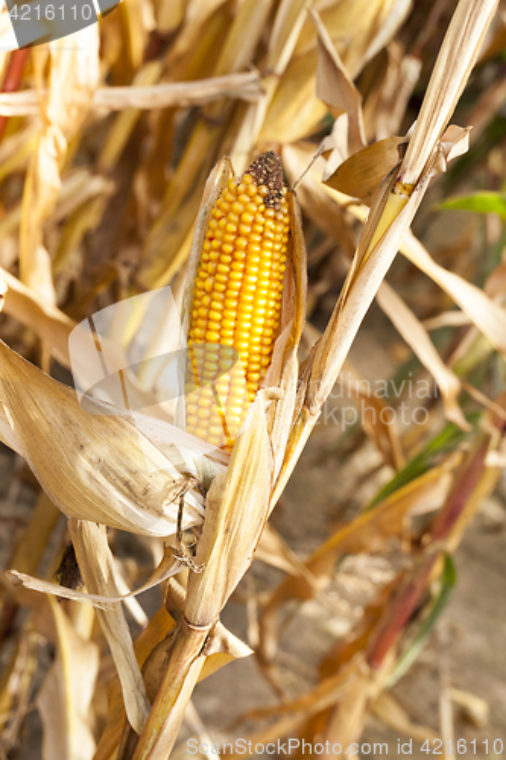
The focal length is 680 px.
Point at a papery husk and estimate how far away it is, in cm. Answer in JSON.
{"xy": [231, 519], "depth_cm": 30.4}
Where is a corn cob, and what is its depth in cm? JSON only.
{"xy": [237, 301], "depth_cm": 32.1}
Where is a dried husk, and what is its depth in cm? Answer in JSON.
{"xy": [111, 614], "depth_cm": 34.6}
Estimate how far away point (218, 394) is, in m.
0.326
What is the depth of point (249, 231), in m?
0.315
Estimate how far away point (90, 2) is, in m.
0.460
